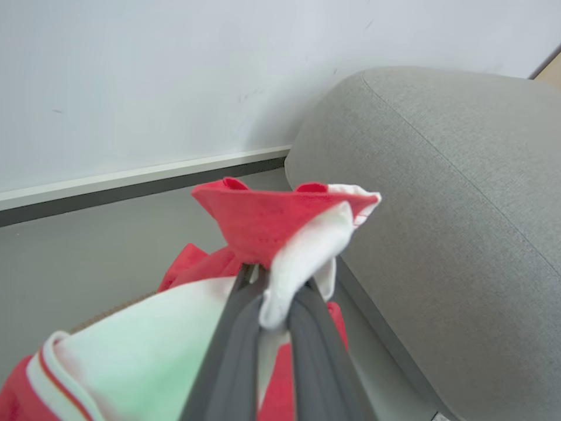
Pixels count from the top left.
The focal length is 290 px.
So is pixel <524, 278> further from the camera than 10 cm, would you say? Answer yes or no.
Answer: Yes
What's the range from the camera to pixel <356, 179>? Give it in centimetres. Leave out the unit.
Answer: 43.4
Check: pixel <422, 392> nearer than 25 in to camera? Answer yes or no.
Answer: Yes
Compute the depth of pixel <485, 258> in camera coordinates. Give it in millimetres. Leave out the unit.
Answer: 329
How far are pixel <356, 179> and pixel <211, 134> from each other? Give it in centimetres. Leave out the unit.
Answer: 28.4
